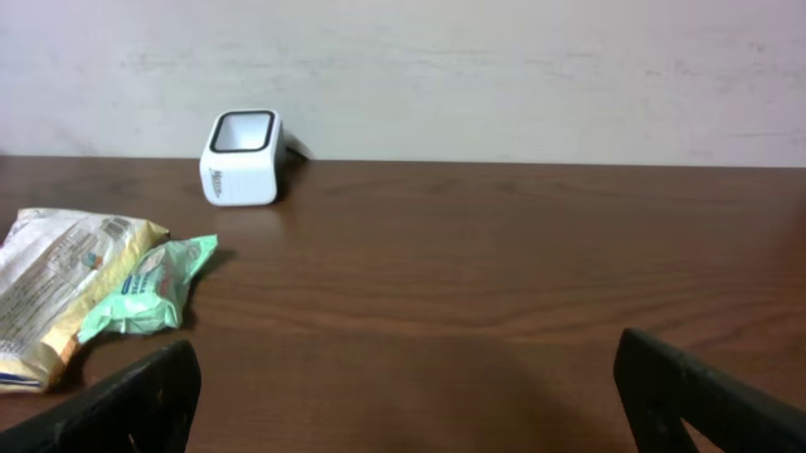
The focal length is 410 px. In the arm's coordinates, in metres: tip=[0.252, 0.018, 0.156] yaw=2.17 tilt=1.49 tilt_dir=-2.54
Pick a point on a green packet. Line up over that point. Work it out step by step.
Green packet: pixel (141, 307)
Where the gripper would land: below the picture
Offset right in the picture ≈ -0.196 m
Offset up in the picture ≈ 0.168 m
Picture right, in the arm's axes = (cos(yaw), sin(yaw)) = (cos(2.17), sin(2.17)) = (-0.564, 0.826)
Picture up, in the arm's axes = (-sin(yaw), cos(yaw)) = (-0.826, -0.564)
Move = offset right × picture right + offset up × picture up = -0.196 × (-0.564, 0.826) + 0.168 × (-0.826, -0.564) = (-0.028, -0.257) m
Target = tip + move = (0.252, 0.018) + (-0.028, -0.257) = (0.224, -0.239) m
Distance to move = √((-0.028)² + (-0.257)²) = 0.259 m
Lined up before the move (within 0.02 m)? 0.259 ≥ 0.02, so no
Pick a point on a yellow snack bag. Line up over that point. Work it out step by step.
Yellow snack bag: pixel (71, 251)
Where the gripper would land: below the picture
Offset right in the picture ≈ -0.271 m
Offset up in the picture ≈ 0.210 m
Picture right, in the arm's axes = (cos(yaw), sin(yaw)) = (cos(2.17), sin(2.17)) = (-0.564, 0.826)
Picture up, in the arm's axes = (-sin(yaw), cos(yaw)) = (-0.826, -0.564)
Move = offset right × picture right + offset up × picture up = -0.271 × (-0.564, 0.826) + 0.210 × (-0.826, -0.564) = (-0.021, -0.342) m
Target = tip + move = (0.252, 0.018) + (-0.021, -0.342) = (0.231, -0.324) m
Distance to move = √((-0.021)² + (-0.342)²) = 0.343 m
Lined up before the move (within 0.02 m)? 0.343 ≥ 0.02, so no
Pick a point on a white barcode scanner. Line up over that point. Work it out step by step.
White barcode scanner: pixel (244, 151)
Where the gripper would land: below the picture
Offset right in the picture ≈ -0.185 m
Offset up in the picture ≈ 0.393 m
Picture right, in the arm's axes = (cos(yaw), sin(yaw)) = (cos(2.17), sin(2.17)) = (-0.564, 0.826)
Picture up, in the arm's axes = (-sin(yaw), cos(yaw)) = (-0.826, -0.564)
Move = offset right × picture right + offset up × picture up = -0.185 × (-0.564, 0.826) + 0.393 × (-0.826, -0.564) = (-0.220, -0.374) m
Target = tip + move = (0.252, 0.018) + (-0.220, -0.374) = (0.032, -0.356) m
Distance to move = √((-0.220)² + (-0.374)²) = 0.434 m
Lined up before the move (within 0.02 m)? 0.434 ≥ 0.02, so no
